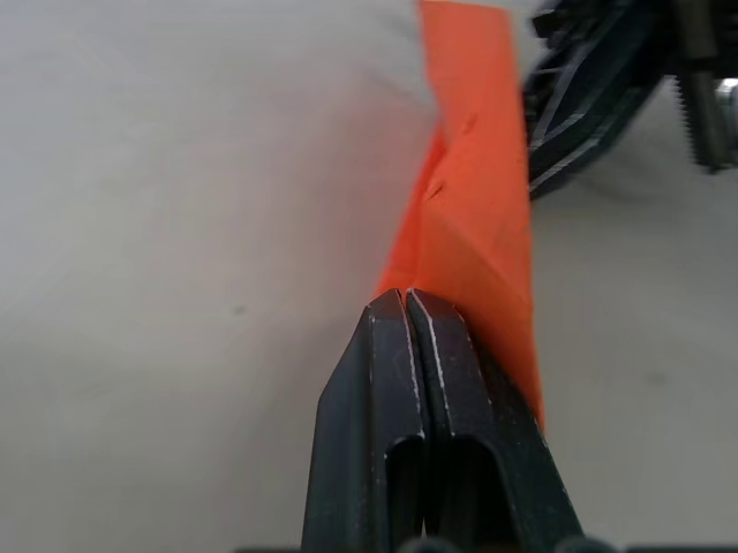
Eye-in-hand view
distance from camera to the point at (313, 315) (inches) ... 4
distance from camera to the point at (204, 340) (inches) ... 4
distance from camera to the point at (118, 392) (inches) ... 4
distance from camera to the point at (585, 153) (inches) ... 5
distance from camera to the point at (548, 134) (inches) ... 5
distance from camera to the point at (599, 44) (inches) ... 5
